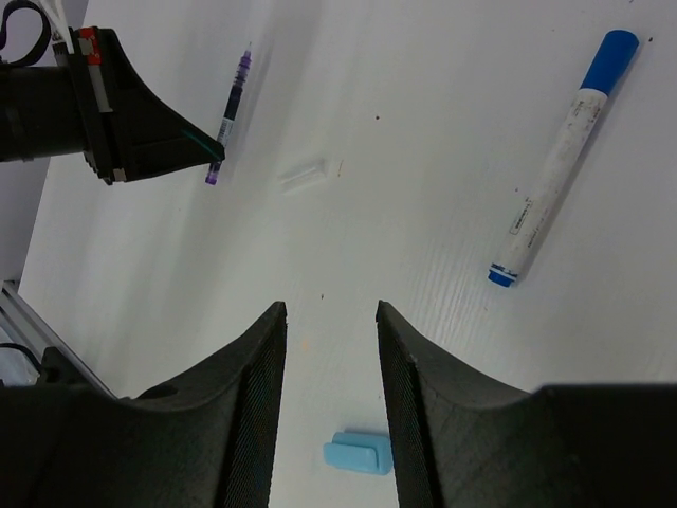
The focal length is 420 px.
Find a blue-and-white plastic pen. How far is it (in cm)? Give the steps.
Pixel: (617, 50)
Opposite edges: (500, 283), (626, 31)
Span in pixels = √((626 - 500)² + (283 - 31)²) = 282 px
Physical span ≈ 14.4 cm
Distance from the camera = focal length · physical span / span in pixels = 420 · 14.4 / 282 = 21.4 cm
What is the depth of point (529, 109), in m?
0.24
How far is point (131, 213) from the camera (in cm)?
47.2
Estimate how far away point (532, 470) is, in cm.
4.0
